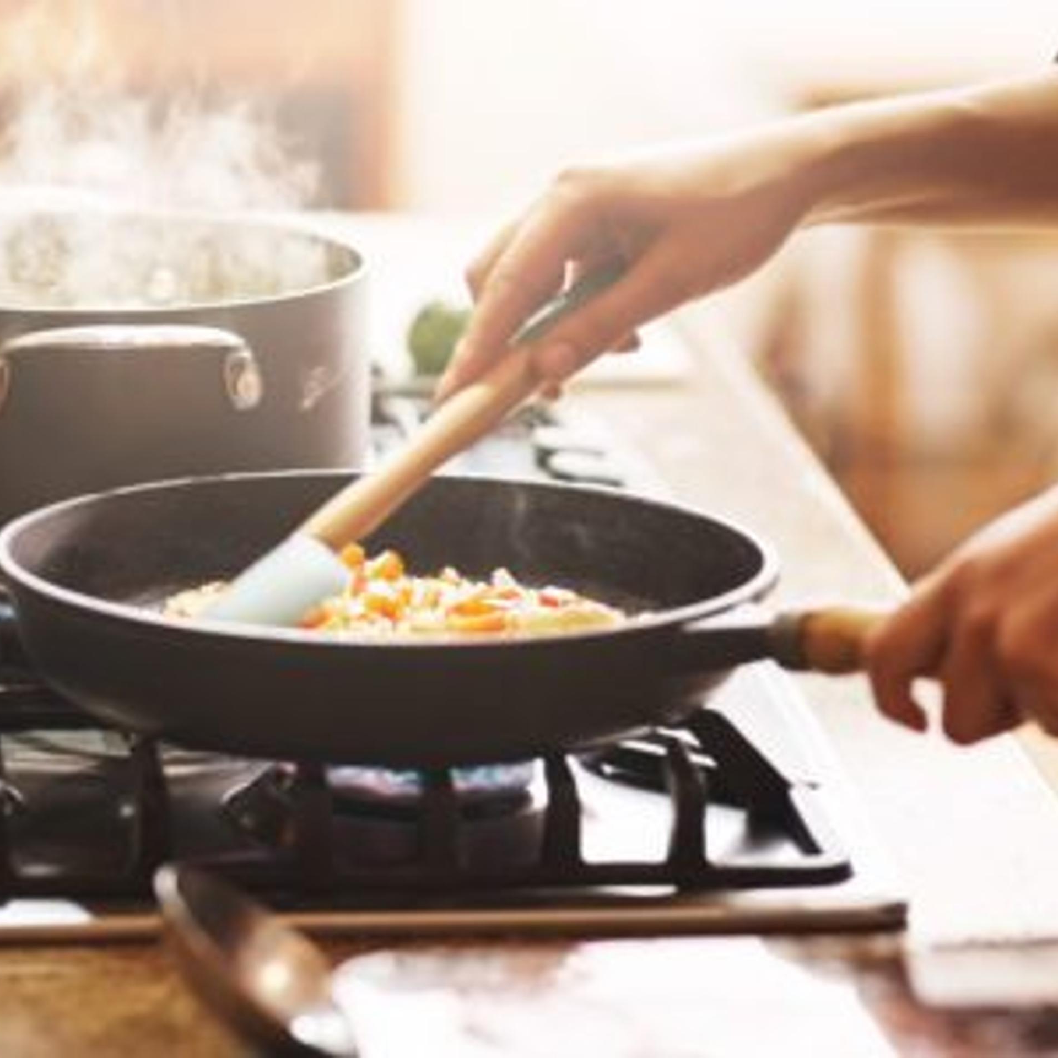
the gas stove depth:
5.4 feet
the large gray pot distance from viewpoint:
5.7 feet
